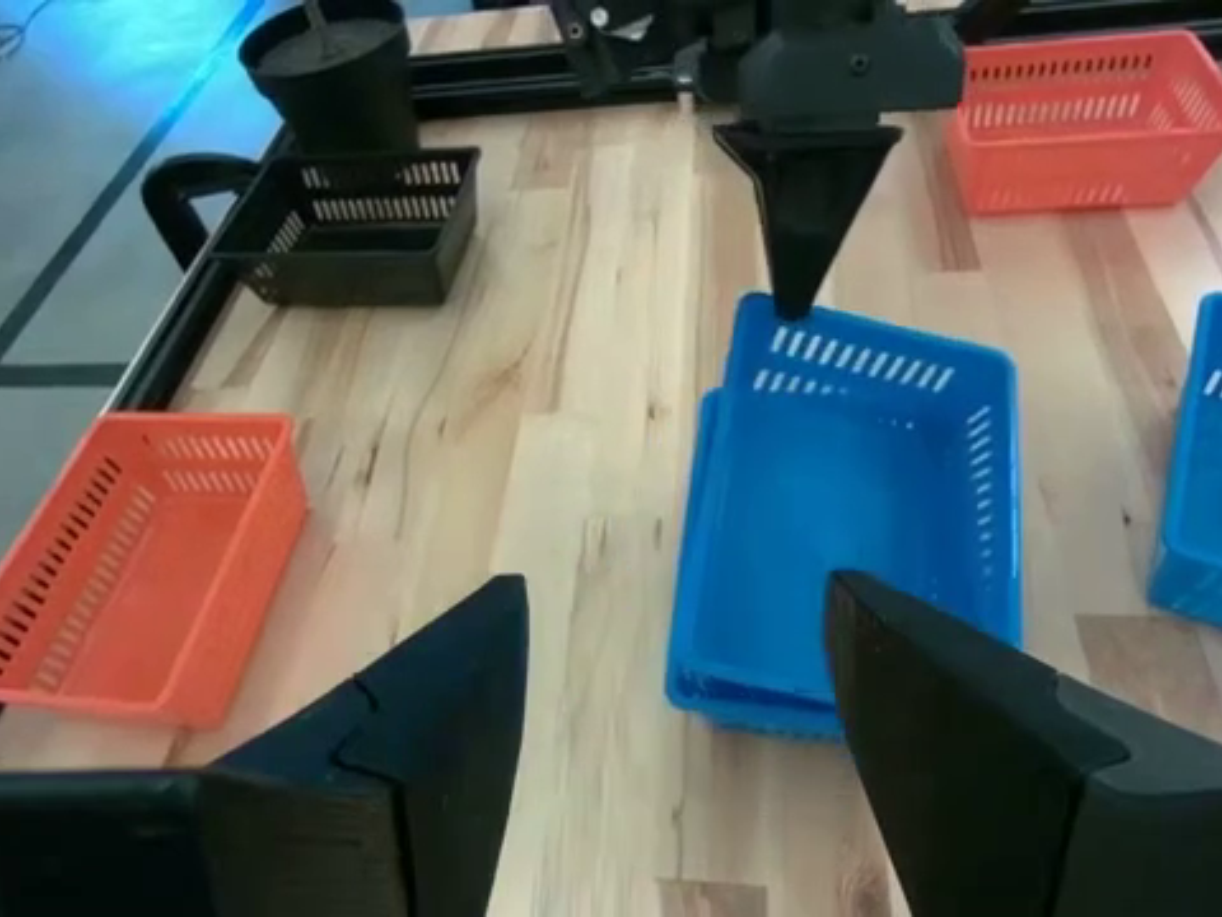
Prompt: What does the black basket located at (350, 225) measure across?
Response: Around 16.8 centimetres

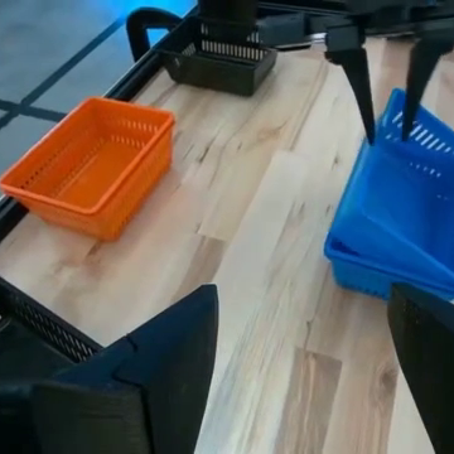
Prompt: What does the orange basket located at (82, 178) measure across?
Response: Around 12.1 centimetres

